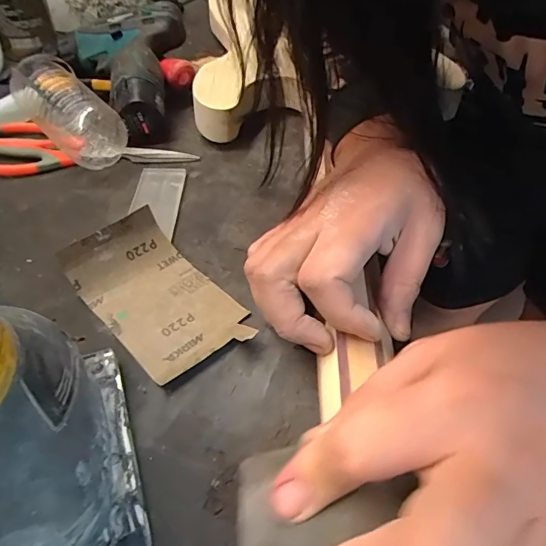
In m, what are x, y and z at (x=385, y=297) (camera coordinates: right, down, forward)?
(0.067, 0.015, 0.274)

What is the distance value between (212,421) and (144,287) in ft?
0.361

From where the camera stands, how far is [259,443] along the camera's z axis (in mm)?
235

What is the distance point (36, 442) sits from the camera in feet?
0.513

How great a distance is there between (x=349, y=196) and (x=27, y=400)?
0.619 feet

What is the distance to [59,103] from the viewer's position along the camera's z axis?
0.371 m

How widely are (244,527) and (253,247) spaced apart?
0.163 m

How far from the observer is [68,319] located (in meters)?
0.285

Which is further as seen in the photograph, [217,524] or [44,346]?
[217,524]

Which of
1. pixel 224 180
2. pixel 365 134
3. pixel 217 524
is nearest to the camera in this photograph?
pixel 217 524

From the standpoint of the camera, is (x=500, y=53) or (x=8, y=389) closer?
(x=8, y=389)

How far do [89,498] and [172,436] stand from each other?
0.068m

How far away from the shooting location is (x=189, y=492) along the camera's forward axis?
8.52 inches

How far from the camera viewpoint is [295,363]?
268mm

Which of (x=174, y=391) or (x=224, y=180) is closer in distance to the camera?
(x=174, y=391)

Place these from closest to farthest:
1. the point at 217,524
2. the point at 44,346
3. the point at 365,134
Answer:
the point at 44,346, the point at 217,524, the point at 365,134

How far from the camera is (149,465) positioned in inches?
8.85

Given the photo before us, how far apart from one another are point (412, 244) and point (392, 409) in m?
0.141

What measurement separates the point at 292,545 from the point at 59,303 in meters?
0.211

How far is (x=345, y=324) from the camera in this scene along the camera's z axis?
0.239 m

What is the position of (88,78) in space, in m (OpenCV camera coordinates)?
(-0.192, -0.203, 0.476)

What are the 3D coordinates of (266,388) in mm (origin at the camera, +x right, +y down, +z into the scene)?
(-4, 65, 257)

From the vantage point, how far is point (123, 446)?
0.218m
